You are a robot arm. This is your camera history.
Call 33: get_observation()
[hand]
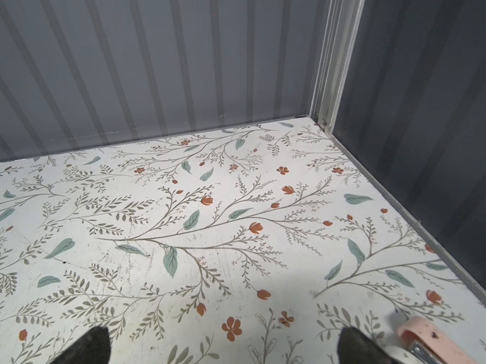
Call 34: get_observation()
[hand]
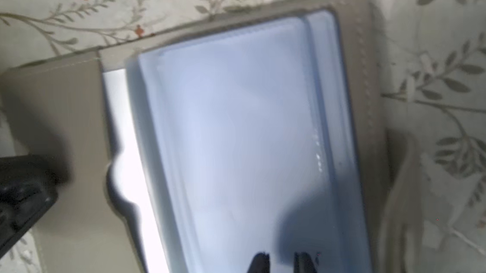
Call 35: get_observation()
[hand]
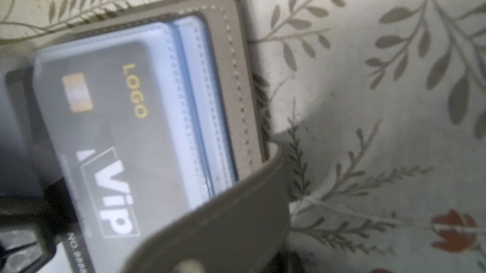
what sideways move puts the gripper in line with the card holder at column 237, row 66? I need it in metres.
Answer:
left by 0.012
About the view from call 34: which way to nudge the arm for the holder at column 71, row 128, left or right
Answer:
left
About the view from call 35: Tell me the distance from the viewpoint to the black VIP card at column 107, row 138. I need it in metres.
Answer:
0.091
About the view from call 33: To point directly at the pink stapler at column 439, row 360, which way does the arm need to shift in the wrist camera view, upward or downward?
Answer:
down
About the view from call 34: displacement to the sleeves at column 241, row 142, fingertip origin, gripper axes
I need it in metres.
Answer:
left by 0.013, up by 0.033, forward by 0.020
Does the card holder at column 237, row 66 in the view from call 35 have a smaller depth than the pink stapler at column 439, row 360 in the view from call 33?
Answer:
yes
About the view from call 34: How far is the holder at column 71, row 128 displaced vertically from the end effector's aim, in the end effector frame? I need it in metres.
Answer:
up by 0.024
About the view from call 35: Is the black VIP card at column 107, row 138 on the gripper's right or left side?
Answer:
left
